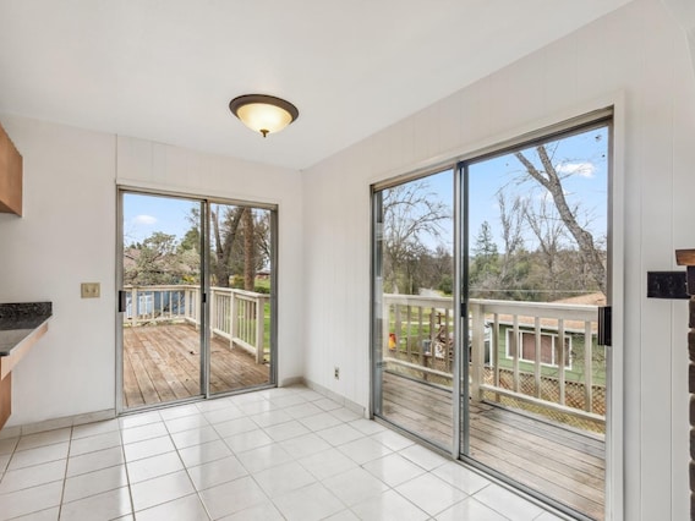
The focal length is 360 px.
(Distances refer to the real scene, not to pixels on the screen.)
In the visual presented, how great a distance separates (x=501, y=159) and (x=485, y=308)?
38.2 inches

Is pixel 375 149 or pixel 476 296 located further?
pixel 375 149

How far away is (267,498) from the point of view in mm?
2061

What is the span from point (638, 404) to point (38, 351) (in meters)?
3.92

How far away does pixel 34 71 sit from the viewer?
223 cm

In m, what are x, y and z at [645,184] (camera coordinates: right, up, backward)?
(1.30, 0.33, -1.56)

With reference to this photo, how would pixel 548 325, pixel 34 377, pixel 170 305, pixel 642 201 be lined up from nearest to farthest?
pixel 642 201, pixel 548 325, pixel 34 377, pixel 170 305

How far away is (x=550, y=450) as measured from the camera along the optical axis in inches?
90.6

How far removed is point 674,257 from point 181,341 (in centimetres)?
380

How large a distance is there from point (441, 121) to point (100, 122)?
2683mm

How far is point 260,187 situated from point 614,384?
3.47 metres

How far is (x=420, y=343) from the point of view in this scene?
2.91 metres

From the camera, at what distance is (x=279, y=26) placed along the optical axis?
1.82 m

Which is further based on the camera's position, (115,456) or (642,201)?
(115,456)

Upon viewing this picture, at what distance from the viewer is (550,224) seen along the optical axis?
2.03 meters

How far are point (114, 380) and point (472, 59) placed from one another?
12.0ft

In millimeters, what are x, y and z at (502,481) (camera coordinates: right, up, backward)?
(931, -1328, -2173)

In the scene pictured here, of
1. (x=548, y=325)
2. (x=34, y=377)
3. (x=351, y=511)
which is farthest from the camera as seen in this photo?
(x=34, y=377)

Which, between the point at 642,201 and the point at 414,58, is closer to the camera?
the point at 642,201

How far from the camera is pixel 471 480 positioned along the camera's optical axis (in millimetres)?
2222

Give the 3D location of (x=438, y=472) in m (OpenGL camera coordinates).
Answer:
(0.58, -1.36, -2.31)

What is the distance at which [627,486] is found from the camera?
5.24 ft

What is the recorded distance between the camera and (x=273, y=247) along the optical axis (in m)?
4.12
